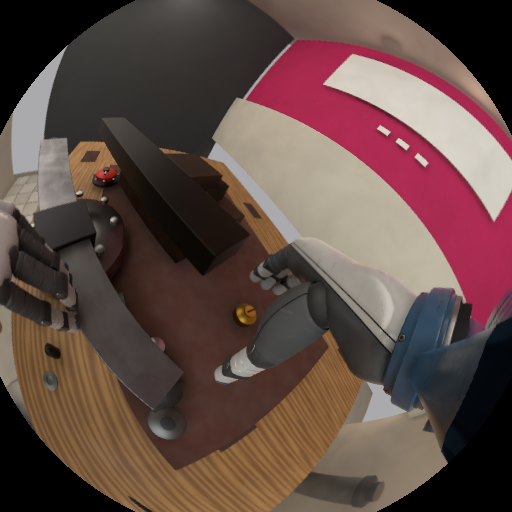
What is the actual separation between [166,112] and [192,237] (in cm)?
180.5

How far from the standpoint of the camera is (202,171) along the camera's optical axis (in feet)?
1.348

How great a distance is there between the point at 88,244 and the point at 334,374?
2.420 ft

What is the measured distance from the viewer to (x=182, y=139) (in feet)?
4.702

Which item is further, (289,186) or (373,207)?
(289,186)

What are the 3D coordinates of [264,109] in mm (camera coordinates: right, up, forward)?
(72, 1233, 1061)

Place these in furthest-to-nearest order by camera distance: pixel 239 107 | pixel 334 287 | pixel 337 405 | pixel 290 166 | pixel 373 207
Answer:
1. pixel 239 107
2. pixel 290 166
3. pixel 373 207
4. pixel 337 405
5. pixel 334 287

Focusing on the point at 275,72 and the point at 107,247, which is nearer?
the point at 107,247

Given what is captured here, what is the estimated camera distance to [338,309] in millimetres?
78

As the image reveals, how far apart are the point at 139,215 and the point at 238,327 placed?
1.393ft

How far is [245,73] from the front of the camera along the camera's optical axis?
1034 mm

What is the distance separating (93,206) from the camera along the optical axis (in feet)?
0.915

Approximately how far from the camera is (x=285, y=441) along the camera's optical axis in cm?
22.2

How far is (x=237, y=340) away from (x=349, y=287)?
1.143 ft

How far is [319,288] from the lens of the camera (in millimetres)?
99

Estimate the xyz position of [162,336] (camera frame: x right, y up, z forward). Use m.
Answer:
(-0.184, -0.159, 0.275)

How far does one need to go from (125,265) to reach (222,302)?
0.257 m

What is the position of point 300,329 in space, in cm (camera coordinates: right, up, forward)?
(2.7, -4.5, 9.5)

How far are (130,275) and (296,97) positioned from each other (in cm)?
162.5

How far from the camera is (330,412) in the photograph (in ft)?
1.061

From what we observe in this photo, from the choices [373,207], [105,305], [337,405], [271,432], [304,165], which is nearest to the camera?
[105,305]

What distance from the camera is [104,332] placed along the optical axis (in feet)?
0.517

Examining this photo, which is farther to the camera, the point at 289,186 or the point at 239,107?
the point at 239,107
